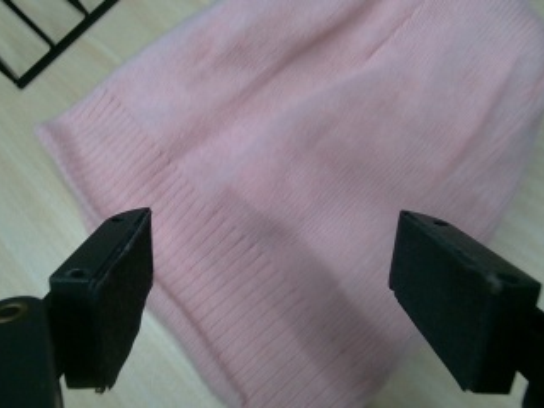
Need depth of the surface at (x=128, y=77) from the camera. Reply in plain English.
Answer: That's 7.0 inches.
The surface at (x=436, y=235) closer than the surface at (x=328, y=366)?
Answer: Yes
Looking at this photo, what's the depth of the surface at (x=266, y=237)? Reply in plain English.
Answer: It's 6.3 inches away.
